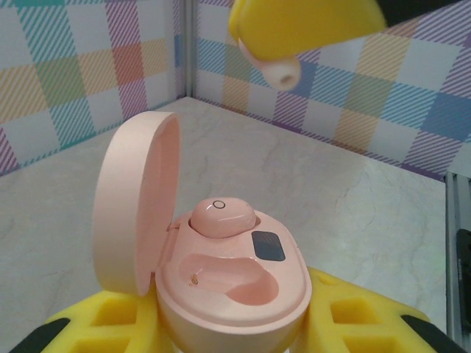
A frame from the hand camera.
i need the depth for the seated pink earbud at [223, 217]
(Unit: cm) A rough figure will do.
9

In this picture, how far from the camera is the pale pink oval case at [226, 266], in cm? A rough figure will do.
7

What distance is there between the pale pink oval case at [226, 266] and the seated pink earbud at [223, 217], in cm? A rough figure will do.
2

